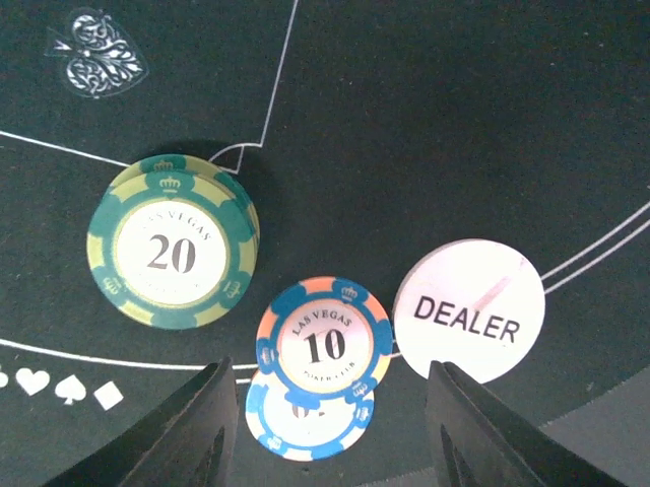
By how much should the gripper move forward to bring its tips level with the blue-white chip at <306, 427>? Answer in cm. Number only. 1.4
